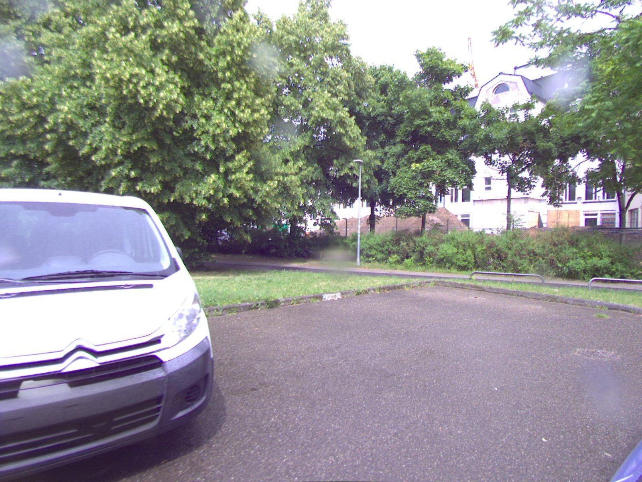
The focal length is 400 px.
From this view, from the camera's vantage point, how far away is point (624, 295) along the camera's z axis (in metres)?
9.18

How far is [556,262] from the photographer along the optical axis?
46.5ft

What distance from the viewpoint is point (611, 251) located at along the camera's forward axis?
13280 mm

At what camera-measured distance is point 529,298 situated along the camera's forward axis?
9072 mm

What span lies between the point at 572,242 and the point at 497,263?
280 cm

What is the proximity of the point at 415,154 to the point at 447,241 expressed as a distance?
4084mm

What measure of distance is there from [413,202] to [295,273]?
6756 mm

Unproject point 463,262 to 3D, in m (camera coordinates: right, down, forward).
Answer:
(5.71, 0.84, 15.70)

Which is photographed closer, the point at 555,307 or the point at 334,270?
the point at 555,307

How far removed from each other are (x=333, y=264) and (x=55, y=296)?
15.5 metres

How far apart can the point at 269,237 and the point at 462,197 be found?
3828 cm

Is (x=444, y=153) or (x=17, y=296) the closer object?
(x=17, y=296)

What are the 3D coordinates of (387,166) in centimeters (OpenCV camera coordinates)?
(329, -349, 1937)

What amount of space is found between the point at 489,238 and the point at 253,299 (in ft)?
35.2

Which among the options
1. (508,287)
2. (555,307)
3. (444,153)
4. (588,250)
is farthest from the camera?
(444,153)

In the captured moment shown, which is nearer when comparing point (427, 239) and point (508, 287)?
point (508, 287)

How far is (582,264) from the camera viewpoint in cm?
1341

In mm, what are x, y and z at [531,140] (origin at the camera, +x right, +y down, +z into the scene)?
(8544, -3925, 15737)

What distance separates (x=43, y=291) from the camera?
2.75 m

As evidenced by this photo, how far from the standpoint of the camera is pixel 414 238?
689 inches

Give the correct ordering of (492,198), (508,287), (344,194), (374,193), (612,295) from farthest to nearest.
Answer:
(492,198) > (344,194) > (374,193) > (508,287) > (612,295)

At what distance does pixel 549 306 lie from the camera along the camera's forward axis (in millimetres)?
8575

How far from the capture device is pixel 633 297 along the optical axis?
27.7 feet
